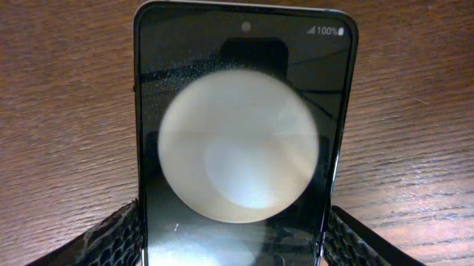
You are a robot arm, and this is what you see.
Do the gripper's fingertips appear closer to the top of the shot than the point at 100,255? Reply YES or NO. YES.
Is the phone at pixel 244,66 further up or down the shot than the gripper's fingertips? Up.
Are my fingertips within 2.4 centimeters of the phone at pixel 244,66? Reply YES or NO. NO.
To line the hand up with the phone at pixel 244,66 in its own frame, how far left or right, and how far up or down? 0.3 centimeters to the right / 5.7 centimeters up.
